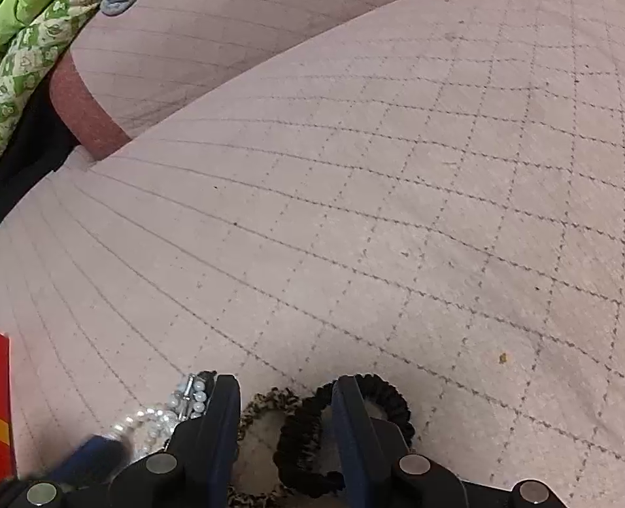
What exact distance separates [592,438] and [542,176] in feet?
0.456

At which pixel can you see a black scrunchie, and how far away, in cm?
(309,447), 15.8 cm

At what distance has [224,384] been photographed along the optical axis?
0.362ft

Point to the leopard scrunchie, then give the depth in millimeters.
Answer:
(258, 447), 175 millimeters

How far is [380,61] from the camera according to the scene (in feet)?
1.083

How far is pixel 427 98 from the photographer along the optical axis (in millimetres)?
271

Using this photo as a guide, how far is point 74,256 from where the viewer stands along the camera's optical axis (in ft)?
1.215

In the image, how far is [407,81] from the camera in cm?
29.4

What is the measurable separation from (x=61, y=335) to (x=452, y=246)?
32.1 centimetres

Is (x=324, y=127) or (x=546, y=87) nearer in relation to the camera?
(x=546, y=87)

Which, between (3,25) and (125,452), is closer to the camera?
(125,452)

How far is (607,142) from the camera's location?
0.185 meters

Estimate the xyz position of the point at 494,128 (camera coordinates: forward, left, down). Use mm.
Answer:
(228, -116, -81)

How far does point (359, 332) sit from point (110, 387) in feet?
0.577

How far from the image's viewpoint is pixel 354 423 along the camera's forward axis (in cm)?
9.2

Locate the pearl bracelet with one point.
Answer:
(153,423)

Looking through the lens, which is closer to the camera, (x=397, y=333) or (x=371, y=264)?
(x=397, y=333)

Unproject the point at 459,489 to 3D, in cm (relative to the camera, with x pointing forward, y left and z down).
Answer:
(6.7, -3.1, 4.7)

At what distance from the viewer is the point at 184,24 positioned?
0.431 metres

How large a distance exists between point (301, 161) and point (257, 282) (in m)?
0.102
